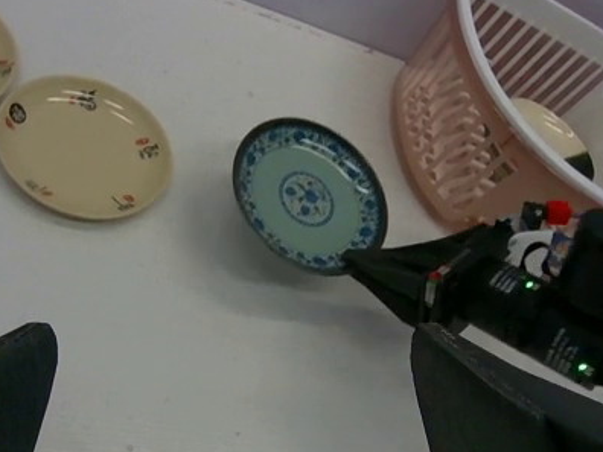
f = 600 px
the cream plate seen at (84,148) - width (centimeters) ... 14.9
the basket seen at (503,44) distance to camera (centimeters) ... 73.2
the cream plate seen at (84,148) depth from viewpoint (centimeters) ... 51.1
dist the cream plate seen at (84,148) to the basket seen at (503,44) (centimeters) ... 53.5
